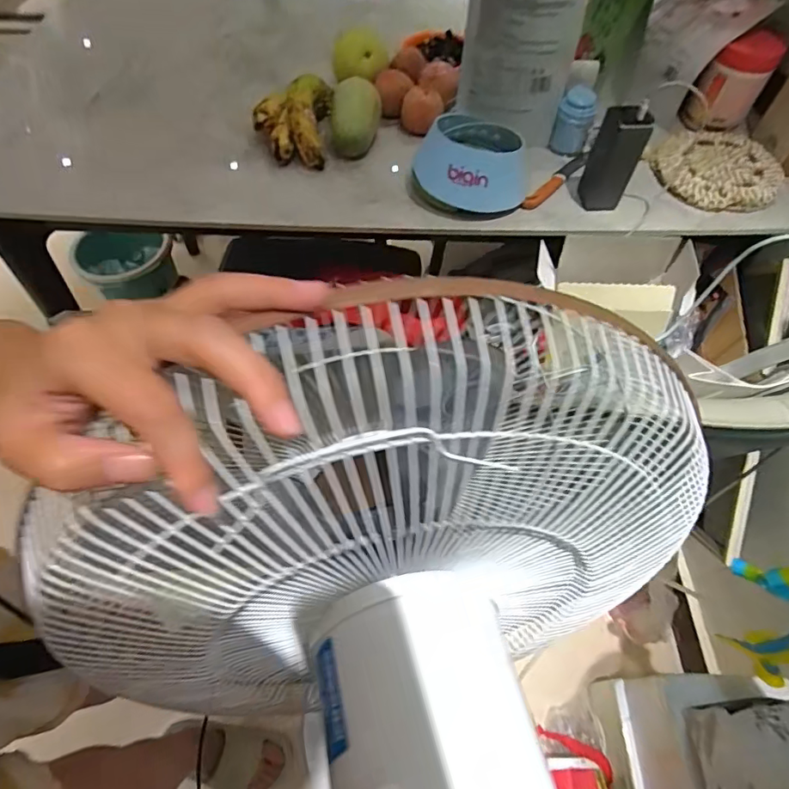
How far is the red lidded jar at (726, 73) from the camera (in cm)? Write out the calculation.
Opposite edges: (761, 28), (695, 130)
Actual size ≈ 19.2 cm
Size in the image = √((761 - 695)² + (130 - 28)²) = 121 px
Focal length ≈ 500 px
Distance = focal length · actual size / size in the image = 500 · 19.2 / 121 = 79.3 cm
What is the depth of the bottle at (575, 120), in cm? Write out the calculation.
Opposite edges: (583, 84), (565, 155)
Actual size ≈ 11.7 cm
Size in the image = √((583 - 565)² + (155 - 84)²) = 73 px
Distance = focal length · actual size / size in the image = 500 · 11.7 / 73 = 80.1 cm
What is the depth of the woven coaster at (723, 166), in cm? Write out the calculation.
Opposite edges: (649, 167), (784, 173)
Actual size ≈ 21.1 cm
Size in the image = √((784 - 649)² + (173 - 167)²) = 135 px
Distance = focal length · actual size / size in the image = 500 · 21.1 / 135 = 78.1 cm
